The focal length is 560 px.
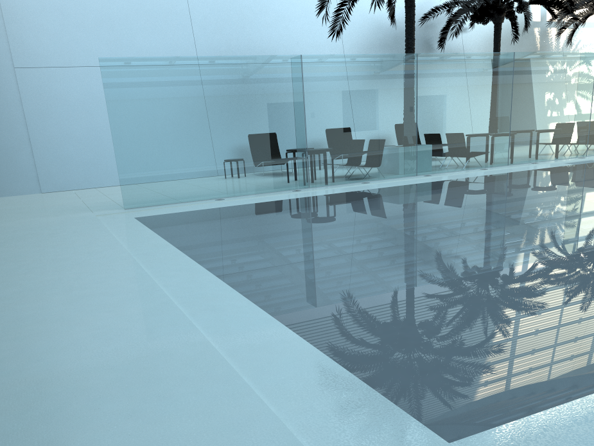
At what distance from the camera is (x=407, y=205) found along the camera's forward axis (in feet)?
30.7

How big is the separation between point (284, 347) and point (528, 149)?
13.3m

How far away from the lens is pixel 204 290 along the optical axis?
5.00 meters

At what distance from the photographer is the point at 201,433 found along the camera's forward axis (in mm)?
2454

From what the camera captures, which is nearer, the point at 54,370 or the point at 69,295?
the point at 54,370

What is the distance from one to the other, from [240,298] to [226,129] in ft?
24.4

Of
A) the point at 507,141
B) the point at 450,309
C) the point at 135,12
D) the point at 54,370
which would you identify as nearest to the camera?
the point at 54,370

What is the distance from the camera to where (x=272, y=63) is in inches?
470

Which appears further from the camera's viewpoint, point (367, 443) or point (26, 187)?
point (26, 187)

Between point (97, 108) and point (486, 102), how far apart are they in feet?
34.4

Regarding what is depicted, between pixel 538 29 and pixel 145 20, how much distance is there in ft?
49.7

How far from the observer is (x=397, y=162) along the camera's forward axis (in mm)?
13434

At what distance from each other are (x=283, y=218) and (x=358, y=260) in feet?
10.8

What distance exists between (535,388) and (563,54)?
1440 centimetres

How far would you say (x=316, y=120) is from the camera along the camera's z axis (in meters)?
12.5

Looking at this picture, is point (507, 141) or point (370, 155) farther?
point (507, 141)

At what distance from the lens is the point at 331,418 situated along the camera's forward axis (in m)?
2.56

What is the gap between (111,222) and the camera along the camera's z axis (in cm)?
965

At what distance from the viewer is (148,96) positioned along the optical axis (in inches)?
434

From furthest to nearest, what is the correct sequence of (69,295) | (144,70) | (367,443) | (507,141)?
(507,141) > (144,70) > (69,295) > (367,443)

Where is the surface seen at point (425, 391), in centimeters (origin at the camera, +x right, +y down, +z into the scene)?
(67, 87, 280)

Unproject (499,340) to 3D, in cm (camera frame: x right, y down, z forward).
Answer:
(128, 73, 343)

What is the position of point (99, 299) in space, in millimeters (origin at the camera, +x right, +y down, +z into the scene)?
(-1713, 656, 4844)
